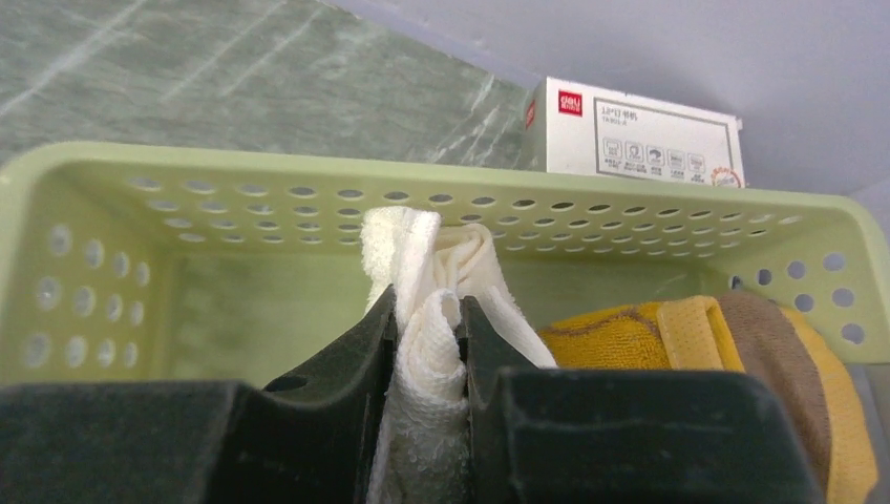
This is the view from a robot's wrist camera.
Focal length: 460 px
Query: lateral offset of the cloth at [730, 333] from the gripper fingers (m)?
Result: My estimate is 0.107 metres right.
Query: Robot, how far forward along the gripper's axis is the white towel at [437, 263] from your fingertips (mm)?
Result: 7 millimetres along the approach axis.
